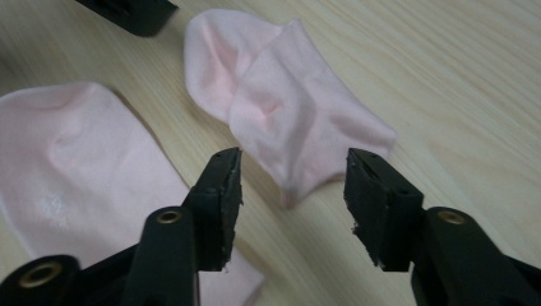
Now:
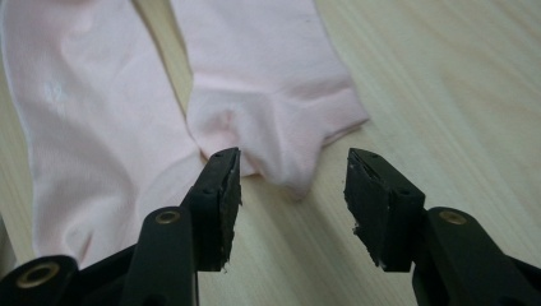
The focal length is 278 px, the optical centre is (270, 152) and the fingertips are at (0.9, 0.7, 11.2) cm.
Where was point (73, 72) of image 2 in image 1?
[68, 179]
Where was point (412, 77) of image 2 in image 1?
[402, 148]
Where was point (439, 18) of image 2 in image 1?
[414, 91]
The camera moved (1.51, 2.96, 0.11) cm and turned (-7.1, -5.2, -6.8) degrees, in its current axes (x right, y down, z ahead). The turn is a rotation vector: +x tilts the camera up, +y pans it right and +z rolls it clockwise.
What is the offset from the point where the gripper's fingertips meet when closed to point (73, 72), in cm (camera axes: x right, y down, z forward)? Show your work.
In image 1: (68, 179)
Lens distortion: small
Corrected for the turn = (68, 179) rotated by (7.1, 5.2, 6.8) degrees = (104, 123)
Disparity in y = 123 - 72 = 51 px
Pixels from centre = 123 - 152 = -29 px
Depth = (focal length * move down - pixels from centre * move ahead) / disparity = (278 * 2.96 - (-29) * 0.11) / 51 = (822.88 - (-3.19)) / 51 = 826.07 / 51 = 16.2 cm
Right of the camera: about -11.6 cm
Down from the camera: about -4.8 cm
Offset = (right, down, depth) - fingertips = (-11.6, -4.8, 16.2) - (0.9, 0.7, 11.2) = (-12.5, -5.5, 5.0) cm
Is that point where the fingertips would close? no
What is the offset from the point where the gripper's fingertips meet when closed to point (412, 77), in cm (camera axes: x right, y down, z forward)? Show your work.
In image 1: (402, 148)
Lens distortion: small
Corrected for the turn = (402, 148) rotated by (7.1, 5.2, 6.8) degrees = (437, 130)
Disparity in y = 130 - 77 = 53 px
Pixels from centre = 130 - 152 = -22 px
Depth = (focal length * move down - pixels from centre * move ahead) / disparity = (278 * 2.96 - (-22) * 0.11) / 53 = (822.88 - (-2.42)) / 53 = 825.3 / 53 = 15.6 cm
Right of the camera: about 8.1 cm
Down from the camera: about -4.3 cm
Offset = (right, down, depth) - fingertips = (8.1, -4.3, 15.6) - (0.9, 0.7, 11.2) = (7.2, -5.0, 4.4) cm
Is that point where the fingertips would close? no
